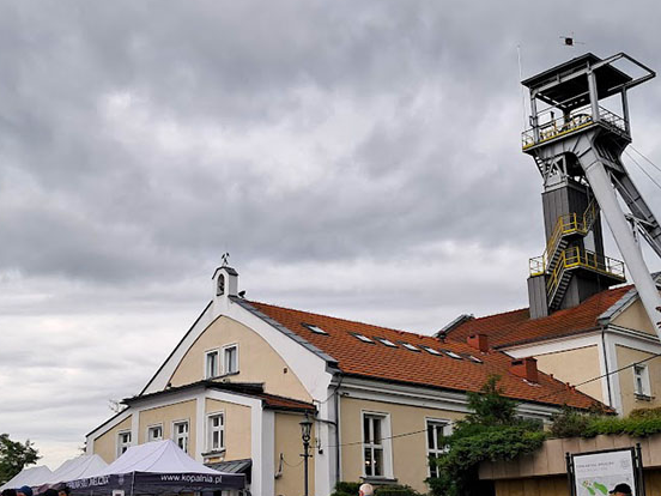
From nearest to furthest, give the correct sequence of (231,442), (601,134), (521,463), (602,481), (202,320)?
(602,481) → (521,463) → (231,442) → (202,320) → (601,134)

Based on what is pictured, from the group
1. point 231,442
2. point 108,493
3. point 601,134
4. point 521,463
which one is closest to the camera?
point 521,463

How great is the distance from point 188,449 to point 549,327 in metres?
19.0

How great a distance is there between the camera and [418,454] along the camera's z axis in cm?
2861

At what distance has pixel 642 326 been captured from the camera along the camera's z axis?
4024 cm

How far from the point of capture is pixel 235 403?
87.8 ft

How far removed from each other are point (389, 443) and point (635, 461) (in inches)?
530

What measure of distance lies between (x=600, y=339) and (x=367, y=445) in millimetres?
14681

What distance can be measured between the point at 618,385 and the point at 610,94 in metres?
15.7

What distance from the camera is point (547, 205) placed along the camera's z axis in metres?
44.8

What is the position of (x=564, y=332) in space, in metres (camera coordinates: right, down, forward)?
(9.94, 3.60, 39.22)

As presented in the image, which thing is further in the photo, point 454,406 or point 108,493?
point 454,406

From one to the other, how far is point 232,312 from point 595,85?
23.4m

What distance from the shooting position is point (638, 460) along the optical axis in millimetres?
14941

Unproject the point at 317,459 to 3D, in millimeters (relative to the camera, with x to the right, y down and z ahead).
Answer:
(-359, 6040, 26150)

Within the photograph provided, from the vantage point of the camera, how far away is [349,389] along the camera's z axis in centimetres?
2721

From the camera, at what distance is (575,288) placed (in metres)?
43.2

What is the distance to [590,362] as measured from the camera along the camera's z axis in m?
38.2

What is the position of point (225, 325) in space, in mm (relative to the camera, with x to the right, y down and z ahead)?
(-3584, 2650, 31369)

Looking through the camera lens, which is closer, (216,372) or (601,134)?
(216,372)

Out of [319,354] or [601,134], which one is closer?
[319,354]

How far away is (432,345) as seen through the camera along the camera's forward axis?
36.9m

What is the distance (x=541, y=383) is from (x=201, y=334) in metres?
13.7
